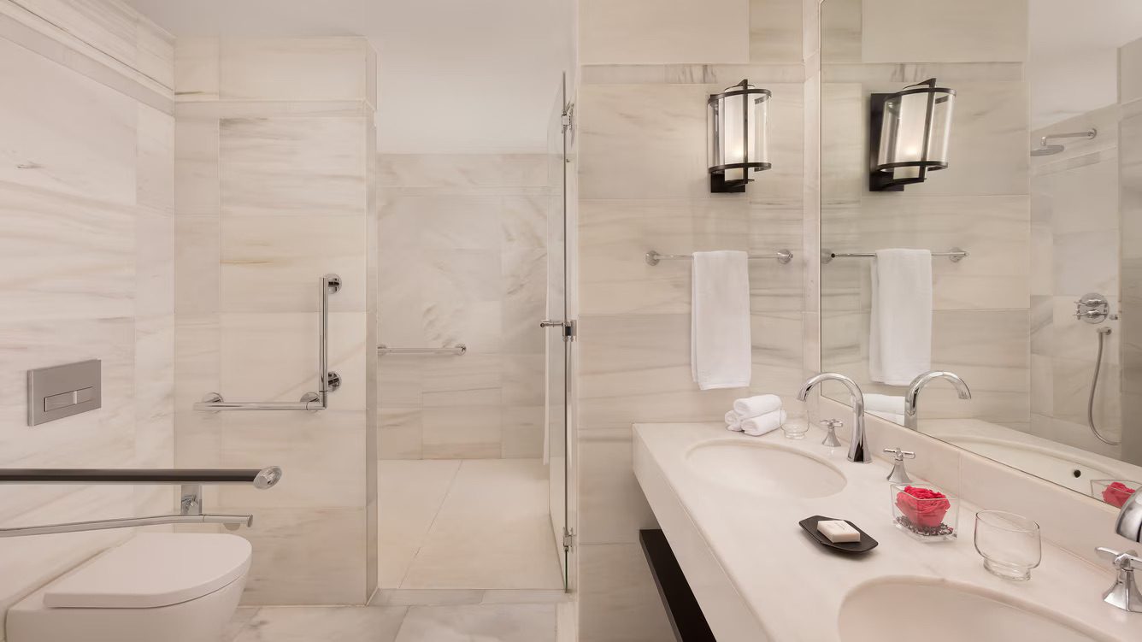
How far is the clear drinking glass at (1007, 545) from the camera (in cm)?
79.4
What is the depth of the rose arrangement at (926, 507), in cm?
91.2
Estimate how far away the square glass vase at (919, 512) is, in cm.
91.7
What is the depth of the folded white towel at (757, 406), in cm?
164.1
